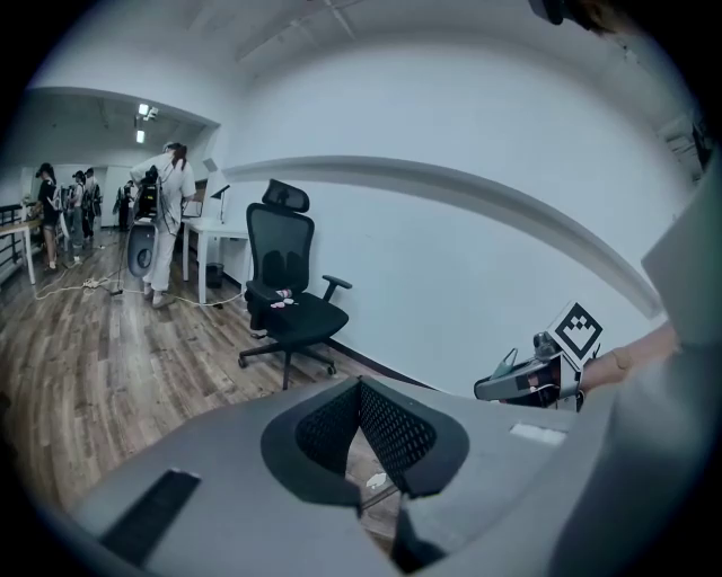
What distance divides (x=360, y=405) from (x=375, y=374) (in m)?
1.33

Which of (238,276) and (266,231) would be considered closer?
(266,231)

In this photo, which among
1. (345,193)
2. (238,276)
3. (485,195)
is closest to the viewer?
(485,195)

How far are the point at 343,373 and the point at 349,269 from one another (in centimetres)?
78.9

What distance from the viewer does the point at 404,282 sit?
1.13m

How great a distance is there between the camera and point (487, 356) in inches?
38.08

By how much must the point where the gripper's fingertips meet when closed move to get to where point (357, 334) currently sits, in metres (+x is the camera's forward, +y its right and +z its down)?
(1.249, -0.027, 0.301)

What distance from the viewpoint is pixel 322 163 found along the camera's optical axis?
119.7 cm

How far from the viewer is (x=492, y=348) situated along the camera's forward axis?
94.8cm

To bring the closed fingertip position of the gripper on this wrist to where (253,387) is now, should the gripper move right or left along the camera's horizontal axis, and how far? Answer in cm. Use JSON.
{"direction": "left", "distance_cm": 65.1}

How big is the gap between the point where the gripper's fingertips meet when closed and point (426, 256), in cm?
105.5

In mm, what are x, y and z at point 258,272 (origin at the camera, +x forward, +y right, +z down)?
(922, -592, -109)

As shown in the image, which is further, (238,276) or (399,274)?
(238,276)

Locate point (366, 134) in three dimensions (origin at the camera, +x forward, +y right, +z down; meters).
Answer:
(0.896, 0.044, -1.030)

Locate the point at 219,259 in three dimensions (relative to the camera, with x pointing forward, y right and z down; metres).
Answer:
(2.051, -2.019, -0.446)

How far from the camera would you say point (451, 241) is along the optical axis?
0.96m

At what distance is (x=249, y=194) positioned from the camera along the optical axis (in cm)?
163.6

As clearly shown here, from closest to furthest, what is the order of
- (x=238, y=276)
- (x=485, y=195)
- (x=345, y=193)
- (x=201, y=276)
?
(x=485, y=195) → (x=345, y=193) → (x=201, y=276) → (x=238, y=276)

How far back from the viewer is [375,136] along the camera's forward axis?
87.9 cm

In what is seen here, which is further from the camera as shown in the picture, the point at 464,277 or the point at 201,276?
the point at 201,276

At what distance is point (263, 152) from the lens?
1.28 metres

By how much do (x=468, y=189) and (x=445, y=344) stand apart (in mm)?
1019

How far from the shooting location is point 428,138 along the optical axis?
761mm

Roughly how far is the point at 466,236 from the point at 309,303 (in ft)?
3.63

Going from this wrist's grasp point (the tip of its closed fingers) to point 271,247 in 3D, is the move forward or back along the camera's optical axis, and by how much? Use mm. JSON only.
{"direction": "forward", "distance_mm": 865}

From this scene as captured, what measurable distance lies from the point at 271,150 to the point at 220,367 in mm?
1859

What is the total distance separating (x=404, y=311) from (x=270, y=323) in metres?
0.85
